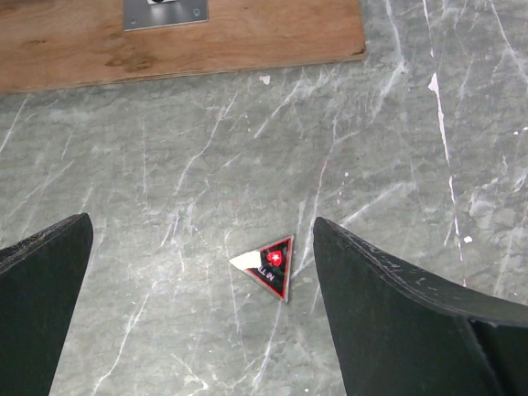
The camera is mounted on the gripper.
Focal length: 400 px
| the wooden board at (284, 23) left/right from fingers | 7.8 centimeters to the right. |
| the red triangle at (264, 262) left/right of gripper | Right. |
| fingertip approach distance the wooden board at (284, 23) | 33.3 centimeters. |
